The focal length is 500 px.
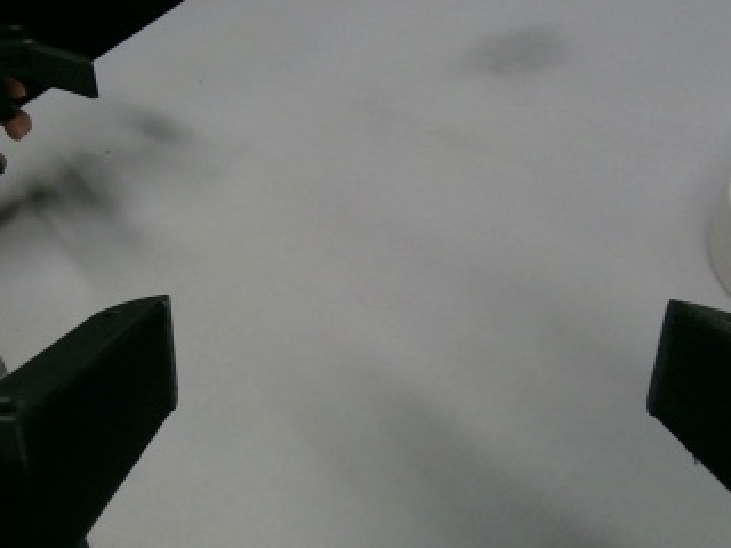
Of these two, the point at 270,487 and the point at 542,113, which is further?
the point at 542,113

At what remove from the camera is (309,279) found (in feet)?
0.83

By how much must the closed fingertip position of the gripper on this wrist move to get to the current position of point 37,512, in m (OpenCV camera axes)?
(-0.047, 0.022, -0.054)

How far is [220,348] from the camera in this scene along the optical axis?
242 mm

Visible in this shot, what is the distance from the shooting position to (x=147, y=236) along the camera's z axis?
0.31 meters

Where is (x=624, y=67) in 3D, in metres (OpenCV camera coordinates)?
(0.144, -0.115, 0.275)

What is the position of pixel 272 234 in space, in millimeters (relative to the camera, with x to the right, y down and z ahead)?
(-52, -22, 279)

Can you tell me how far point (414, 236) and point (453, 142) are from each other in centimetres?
6.9

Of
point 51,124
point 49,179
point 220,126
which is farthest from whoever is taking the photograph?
point 51,124

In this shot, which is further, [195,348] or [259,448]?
[195,348]

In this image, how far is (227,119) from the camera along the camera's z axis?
366 mm

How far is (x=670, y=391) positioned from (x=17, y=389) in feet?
0.34

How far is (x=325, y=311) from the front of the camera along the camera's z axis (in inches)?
9.33

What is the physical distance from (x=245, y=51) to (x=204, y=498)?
364 millimetres

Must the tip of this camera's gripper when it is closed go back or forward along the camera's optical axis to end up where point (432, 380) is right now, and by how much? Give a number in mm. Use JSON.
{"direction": "forward", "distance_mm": 88}

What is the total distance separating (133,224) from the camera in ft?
1.06

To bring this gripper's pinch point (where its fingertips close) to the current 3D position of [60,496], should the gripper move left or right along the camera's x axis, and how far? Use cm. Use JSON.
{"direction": "left", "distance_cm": 4.6}

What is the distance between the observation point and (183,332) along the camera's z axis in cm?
25.6

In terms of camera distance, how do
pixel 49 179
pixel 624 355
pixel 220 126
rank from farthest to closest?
pixel 49 179 > pixel 220 126 > pixel 624 355

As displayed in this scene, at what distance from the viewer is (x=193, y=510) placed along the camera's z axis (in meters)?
0.20

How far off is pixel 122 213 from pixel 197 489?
20.9cm

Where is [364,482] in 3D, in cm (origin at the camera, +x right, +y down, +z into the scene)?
(0.0, 7.8, 18.5)

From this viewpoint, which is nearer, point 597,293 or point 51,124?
point 597,293

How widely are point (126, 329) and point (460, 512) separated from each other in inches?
5.38

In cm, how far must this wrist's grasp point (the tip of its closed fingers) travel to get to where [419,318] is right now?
10.9

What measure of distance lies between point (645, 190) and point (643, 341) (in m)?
0.08

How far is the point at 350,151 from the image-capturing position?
301 millimetres
